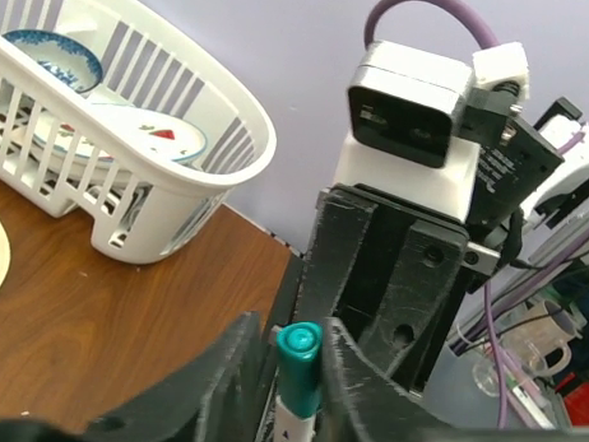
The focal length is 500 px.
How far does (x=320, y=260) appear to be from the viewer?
199 millimetres

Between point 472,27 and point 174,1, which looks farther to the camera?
point 174,1

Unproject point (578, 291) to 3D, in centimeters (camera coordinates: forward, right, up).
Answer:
(131.6, 77.8, -19.2)

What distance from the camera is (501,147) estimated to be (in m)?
0.244

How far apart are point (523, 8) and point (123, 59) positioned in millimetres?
558

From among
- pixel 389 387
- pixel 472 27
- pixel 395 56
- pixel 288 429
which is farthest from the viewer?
pixel 472 27

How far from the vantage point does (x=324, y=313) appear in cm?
19.3

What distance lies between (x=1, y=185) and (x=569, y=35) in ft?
2.311

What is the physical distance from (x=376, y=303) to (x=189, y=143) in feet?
1.649

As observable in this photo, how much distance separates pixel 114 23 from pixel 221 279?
0.400 metres

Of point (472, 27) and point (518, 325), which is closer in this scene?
point (472, 27)

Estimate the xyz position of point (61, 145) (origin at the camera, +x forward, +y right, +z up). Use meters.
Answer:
(0.519, -0.237, 0.076)

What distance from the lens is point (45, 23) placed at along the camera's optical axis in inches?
27.36

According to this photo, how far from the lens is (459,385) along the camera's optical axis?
777 millimetres

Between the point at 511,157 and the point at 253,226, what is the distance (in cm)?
56.2

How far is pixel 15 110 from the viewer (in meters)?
0.485

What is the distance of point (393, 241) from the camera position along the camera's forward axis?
0.202m

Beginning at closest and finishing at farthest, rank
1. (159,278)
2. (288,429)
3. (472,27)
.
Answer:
(288,429) < (472,27) < (159,278)

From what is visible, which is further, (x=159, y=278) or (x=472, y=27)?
(x=159, y=278)

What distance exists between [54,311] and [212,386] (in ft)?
1.446

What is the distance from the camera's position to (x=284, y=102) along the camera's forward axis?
755 millimetres

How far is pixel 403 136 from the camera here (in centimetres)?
19.3

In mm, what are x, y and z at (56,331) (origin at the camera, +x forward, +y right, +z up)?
(456, -217, -101)
